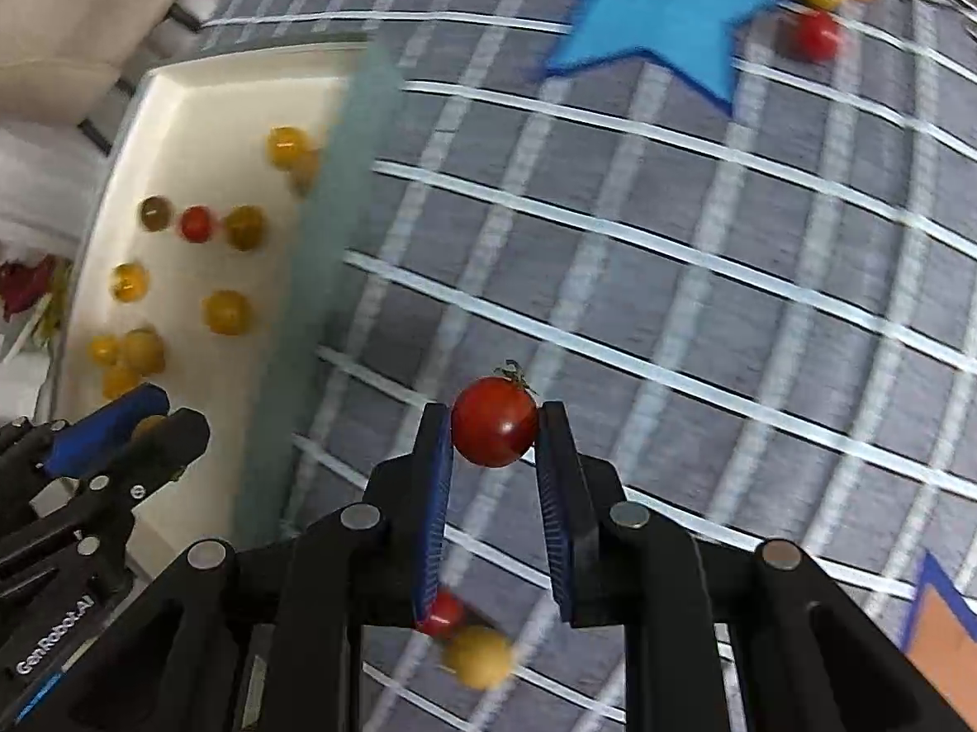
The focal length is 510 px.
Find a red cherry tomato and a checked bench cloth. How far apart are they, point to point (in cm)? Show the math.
Red cherry tomato: at (495, 420), depth ≈ 11.4 cm
Checked bench cloth: at (793, 241), depth ≈ 15.8 cm
Offset in the image plane ≈ 11.7 cm
Depth offset = 15.8 - 11.4 = 4.4 cm
Distance = sqrt(offset in the image plane^2 + depth offset^2) = sqrt(11.7^2 + 4.4^2) = 12.5 cm
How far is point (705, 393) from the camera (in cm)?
16.0
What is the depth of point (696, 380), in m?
0.162
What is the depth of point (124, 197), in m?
0.282
